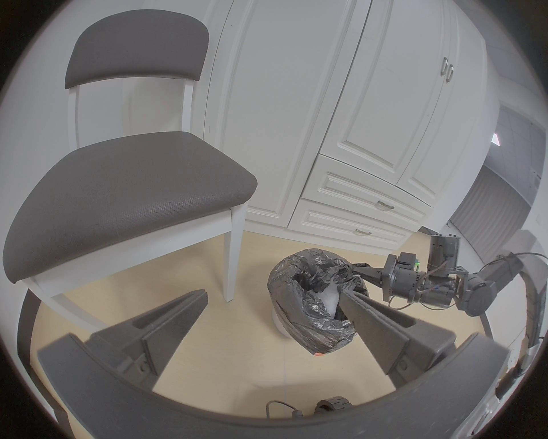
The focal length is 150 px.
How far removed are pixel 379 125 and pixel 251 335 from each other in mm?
816

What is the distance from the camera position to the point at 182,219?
0.451 feet

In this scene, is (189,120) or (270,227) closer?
(189,120)

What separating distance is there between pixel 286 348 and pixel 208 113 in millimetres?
793

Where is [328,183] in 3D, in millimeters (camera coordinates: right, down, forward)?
(213, -137, 537)

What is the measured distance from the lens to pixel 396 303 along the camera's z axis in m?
0.57

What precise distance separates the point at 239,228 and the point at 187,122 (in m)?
0.38

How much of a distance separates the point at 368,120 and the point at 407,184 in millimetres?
361

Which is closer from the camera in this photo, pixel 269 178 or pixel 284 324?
pixel 284 324

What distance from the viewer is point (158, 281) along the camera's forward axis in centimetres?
42.2

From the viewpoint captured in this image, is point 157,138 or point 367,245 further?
point 367,245

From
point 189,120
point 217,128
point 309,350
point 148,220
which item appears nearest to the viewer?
point 148,220

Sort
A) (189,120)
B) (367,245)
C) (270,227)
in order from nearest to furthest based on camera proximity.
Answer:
1. (189,120)
2. (270,227)
3. (367,245)

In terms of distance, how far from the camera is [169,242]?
16.2 cm

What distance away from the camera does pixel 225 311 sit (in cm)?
42.6

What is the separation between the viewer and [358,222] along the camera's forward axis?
665 millimetres

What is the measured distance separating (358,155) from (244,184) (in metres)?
0.48

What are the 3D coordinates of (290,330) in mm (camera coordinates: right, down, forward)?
(41, 253, 287)

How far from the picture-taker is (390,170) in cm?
49.0

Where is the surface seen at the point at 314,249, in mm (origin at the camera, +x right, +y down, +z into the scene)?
(115, 83, 394)

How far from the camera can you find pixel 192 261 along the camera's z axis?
0.53 metres

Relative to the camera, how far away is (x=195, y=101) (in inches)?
14.26

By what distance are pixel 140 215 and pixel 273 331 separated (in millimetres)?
495
